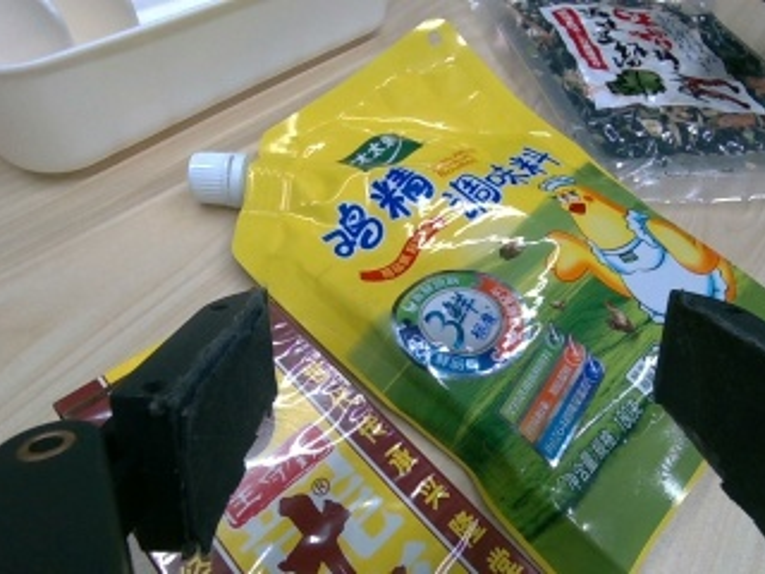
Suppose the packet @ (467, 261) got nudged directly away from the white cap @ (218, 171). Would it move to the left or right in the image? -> right
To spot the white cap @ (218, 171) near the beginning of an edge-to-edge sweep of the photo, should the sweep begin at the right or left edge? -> left
